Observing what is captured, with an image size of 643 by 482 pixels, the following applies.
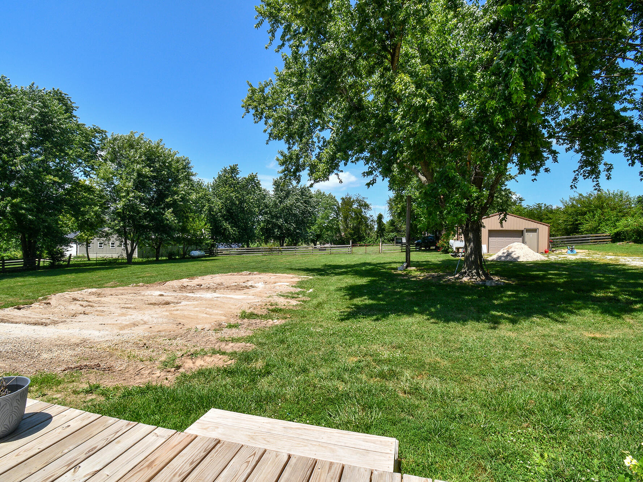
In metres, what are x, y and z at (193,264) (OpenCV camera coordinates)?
(-8.84, 1.63, 21.30)

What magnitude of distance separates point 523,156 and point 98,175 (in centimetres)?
2755

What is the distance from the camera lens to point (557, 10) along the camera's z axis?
6272mm

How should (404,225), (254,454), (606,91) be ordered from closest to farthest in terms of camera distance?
(254,454) → (606,91) → (404,225)

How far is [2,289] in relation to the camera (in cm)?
1101

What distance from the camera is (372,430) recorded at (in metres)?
2.71

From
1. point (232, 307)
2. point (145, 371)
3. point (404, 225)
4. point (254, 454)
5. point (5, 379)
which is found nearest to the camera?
point (254, 454)

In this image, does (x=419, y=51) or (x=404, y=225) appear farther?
(x=404, y=225)

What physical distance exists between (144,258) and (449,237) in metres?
29.7

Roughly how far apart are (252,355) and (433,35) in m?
9.28

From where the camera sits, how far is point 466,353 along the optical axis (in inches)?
175

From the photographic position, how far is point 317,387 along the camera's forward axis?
355cm

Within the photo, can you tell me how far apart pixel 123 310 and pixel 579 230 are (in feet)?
134

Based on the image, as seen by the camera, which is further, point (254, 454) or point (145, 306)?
point (145, 306)

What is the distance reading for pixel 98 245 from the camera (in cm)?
3833

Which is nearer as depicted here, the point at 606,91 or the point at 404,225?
the point at 606,91

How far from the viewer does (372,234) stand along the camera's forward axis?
184 ft

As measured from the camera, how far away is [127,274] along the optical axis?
1497 centimetres

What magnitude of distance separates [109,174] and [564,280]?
29.1 metres

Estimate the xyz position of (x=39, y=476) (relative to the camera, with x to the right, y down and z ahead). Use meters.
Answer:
(-1.51, 1.27, 1.66)

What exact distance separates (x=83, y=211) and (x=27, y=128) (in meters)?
5.39

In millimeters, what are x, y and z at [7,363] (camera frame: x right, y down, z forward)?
(-4361, 1699, 4303)

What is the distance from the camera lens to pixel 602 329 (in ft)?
17.6
